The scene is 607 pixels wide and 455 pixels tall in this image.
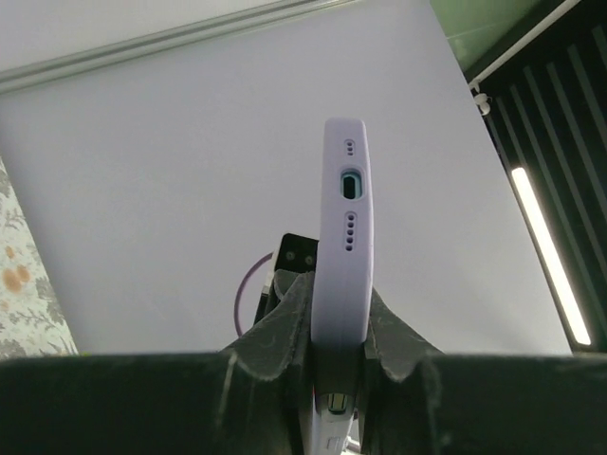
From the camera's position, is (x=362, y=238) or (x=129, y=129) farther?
(x=129, y=129)

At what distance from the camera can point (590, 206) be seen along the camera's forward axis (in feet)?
6.942

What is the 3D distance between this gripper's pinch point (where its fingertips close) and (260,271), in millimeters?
695

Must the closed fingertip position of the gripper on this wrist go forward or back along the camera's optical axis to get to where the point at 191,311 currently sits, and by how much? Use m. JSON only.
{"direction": "forward", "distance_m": 0.666}

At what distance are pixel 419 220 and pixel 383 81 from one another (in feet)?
1.035

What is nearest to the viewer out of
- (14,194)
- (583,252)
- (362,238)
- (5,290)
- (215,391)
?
(215,391)

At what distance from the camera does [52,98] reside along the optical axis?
824 mm

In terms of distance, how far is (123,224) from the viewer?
817mm

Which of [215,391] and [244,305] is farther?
[244,305]

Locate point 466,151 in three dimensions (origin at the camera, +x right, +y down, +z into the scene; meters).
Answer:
(0.366, -0.172, 0.884)

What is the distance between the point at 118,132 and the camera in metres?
0.831

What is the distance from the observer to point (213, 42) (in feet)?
2.838

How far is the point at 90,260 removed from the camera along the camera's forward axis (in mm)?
805

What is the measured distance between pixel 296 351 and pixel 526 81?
2.640 metres

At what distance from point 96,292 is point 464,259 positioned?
29.20 inches

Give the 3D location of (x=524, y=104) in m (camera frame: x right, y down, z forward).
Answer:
(1.329, -0.739, 2.322)

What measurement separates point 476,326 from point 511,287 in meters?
0.120

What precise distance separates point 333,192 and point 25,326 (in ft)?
2.298

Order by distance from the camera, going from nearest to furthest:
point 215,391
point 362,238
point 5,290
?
point 215,391 < point 362,238 < point 5,290

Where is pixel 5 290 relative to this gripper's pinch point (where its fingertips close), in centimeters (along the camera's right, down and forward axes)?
(-44.3, 7.1, 48.2)

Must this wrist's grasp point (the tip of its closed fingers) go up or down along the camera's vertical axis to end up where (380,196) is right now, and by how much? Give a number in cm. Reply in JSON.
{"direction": "up", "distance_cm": 8.6}

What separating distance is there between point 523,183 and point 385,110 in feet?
6.948

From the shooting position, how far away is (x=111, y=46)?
2.691 feet

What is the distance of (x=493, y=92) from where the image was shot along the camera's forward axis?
97.69 inches

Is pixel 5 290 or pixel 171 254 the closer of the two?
pixel 5 290

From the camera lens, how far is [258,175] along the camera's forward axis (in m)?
0.849

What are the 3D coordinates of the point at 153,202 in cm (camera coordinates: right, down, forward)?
(-29.0, -4.9, 82.7)
